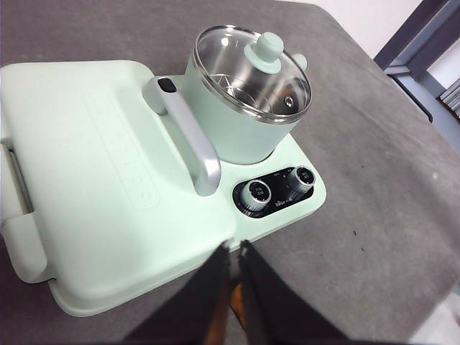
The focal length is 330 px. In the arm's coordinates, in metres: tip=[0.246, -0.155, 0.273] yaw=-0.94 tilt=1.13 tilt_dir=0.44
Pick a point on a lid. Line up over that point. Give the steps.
Lid: pixel (246, 67)
Spot straight below the gripper: below the image
Gap right in the image ≈ 0.047 m
Gap up in the image ≈ 0.291 m
Image right, in the arm's axes = (cos(yaw), sin(yaw)) = (cos(-0.94), sin(-0.94)) = (0.590, -0.808)
Image up, in the arm's axes = (-sin(yaw), cos(yaw)) = (0.808, 0.590)
Move = gap right * image right + gap up * image up = 0.047 * (0.590, -0.808) + 0.291 * (0.808, 0.590) = (0.263, 0.134) m
Goal = tip + move = (0.246, -0.155) + (0.263, 0.134) = (0.509, -0.021) m
Distance to move = sqrt(0.263^2 + 0.134^2) = 0.295 m
Already lined up (within 0.02 m)? 0.295 >= 0.02, so no
